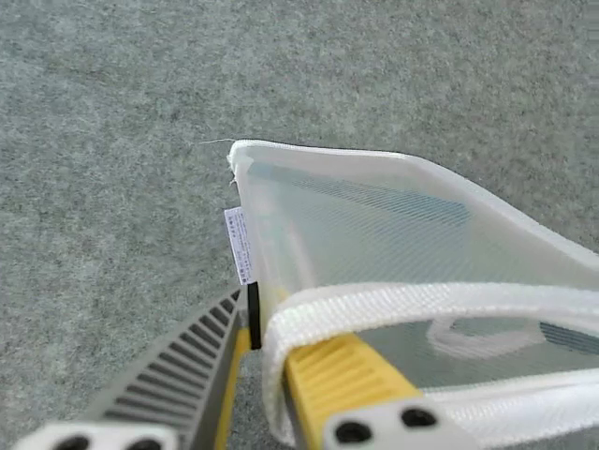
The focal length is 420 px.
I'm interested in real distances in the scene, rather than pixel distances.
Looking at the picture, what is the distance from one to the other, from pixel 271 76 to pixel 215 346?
23.7 centimetres

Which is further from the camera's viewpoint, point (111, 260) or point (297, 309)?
point (111, 260)

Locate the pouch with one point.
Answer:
(374, 233)

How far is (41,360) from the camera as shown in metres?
0.254

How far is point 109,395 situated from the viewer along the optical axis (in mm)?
81

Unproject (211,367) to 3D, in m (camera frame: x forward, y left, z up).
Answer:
(0.094, 0.017, -0.033)

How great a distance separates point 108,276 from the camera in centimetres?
26.6

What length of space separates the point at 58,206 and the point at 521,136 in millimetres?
343

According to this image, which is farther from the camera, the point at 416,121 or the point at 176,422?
the point at 416,121

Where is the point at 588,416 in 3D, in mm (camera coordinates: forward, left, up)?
(106, -75, -50)

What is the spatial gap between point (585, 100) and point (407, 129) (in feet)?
0.558

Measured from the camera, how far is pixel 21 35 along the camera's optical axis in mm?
266

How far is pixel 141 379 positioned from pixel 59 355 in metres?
0.207

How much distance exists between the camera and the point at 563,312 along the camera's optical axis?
0.404 ft

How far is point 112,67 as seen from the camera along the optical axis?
277mm

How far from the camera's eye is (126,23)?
28.2cm

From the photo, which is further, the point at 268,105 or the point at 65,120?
the point at 268,105

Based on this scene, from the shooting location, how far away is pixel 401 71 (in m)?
0.324
